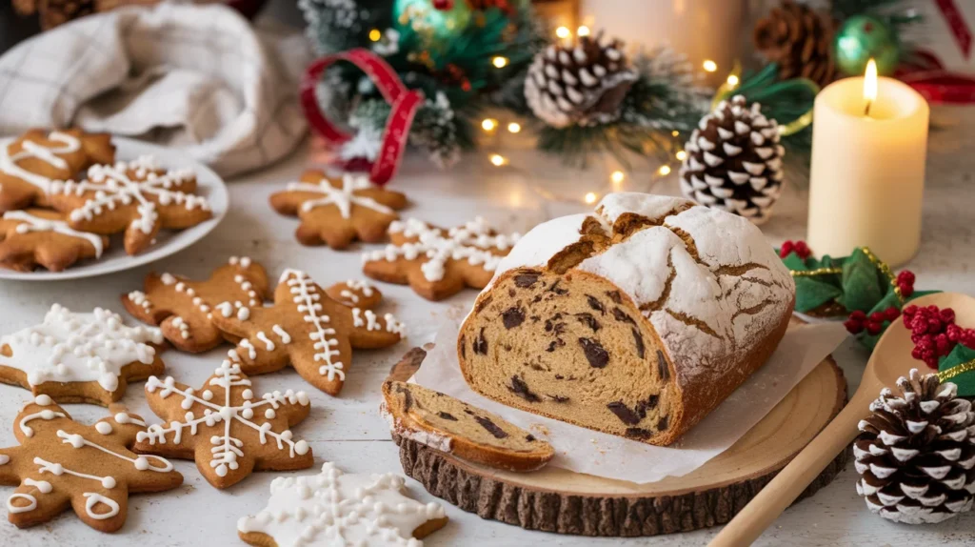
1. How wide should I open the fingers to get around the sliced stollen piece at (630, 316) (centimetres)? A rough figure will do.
approx. 13 cm
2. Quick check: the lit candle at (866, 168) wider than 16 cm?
no
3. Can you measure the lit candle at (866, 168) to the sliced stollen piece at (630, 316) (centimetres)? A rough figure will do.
approx. 25 cm
